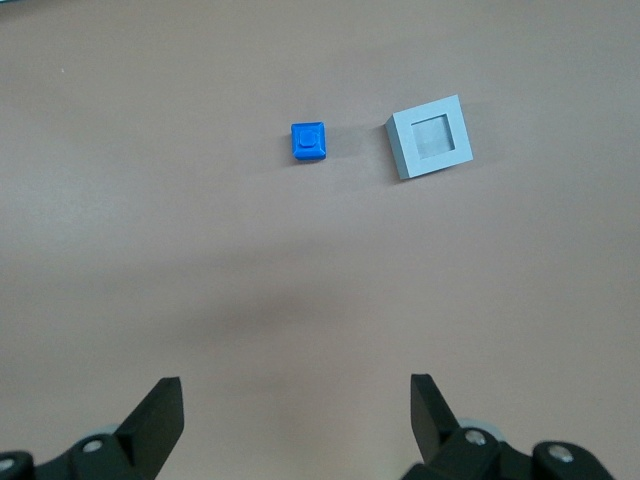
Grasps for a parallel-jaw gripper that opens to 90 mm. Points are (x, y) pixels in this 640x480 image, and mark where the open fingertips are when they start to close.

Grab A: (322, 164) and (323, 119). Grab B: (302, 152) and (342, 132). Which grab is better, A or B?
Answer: A

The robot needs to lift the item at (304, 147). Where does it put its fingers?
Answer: [[286, 143], [332, 141]]

